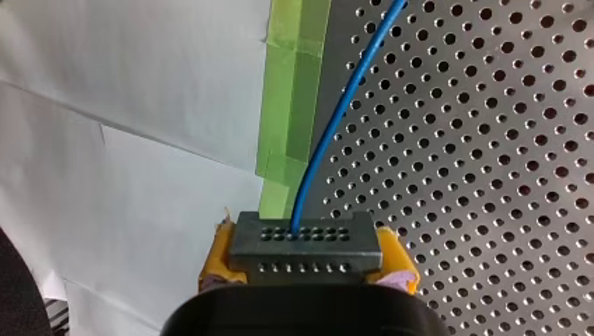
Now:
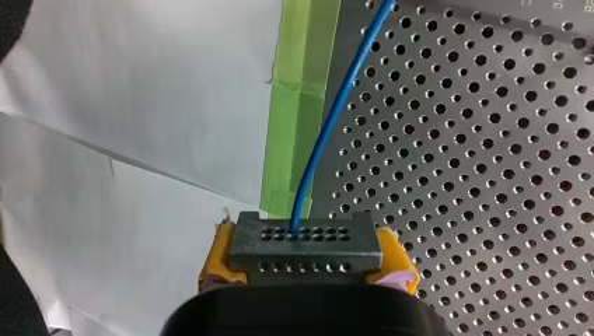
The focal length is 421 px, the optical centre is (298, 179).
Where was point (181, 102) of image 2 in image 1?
[172, 64]
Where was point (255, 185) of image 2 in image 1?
[251, 150]
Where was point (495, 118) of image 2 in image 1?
[500, 75]
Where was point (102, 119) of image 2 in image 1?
[90, 83]
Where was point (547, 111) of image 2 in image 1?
[554, 67]
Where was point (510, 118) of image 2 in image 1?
[516, 75]
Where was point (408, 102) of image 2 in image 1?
[410, 60]
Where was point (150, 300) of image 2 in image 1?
[146, 269]
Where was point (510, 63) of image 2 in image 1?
[517, 17]
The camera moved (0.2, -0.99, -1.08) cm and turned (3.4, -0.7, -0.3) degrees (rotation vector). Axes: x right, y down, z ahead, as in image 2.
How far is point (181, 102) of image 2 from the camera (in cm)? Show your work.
Match in image 1: (172, 64)
Lens distortion: small
With the camera's turn undone = (172, 64) rotated by (-3.4, 0.7, 0.3) degrees = (180, 90)
Disparity in y = 90 - 102 = -12 px
Pixels from centre = 90 - 179 = -89 px
Depth = (focal length × move down - pixels from centre × move ahead) / disparity = (421 × (-0.99) - (-89) × (-1.08)) / (-12) = (-416.79 - 96.12) / (-12) = -512.91 / (-12) = 42.7 cm
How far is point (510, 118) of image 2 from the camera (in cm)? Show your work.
Match in image 1: (516, 75)
Lens distortion: small
With the camera's turn undone = (516, 75) rotated by (-3.4, 0.7, 0.3) degrees = (520, 102)
Disparity in y = 102 - 118 = -16 px
Pixels from centre = 102 - 179 = -77 px
Depth = (focal length × move down - pixels from centre × move ahead) / disparity = (421 × (-0.99) - (-77) × (-1.08)) / (-16) = (-416.79 - 83.16) / (-16) = -499.95 / (-16) = 31.2 cm
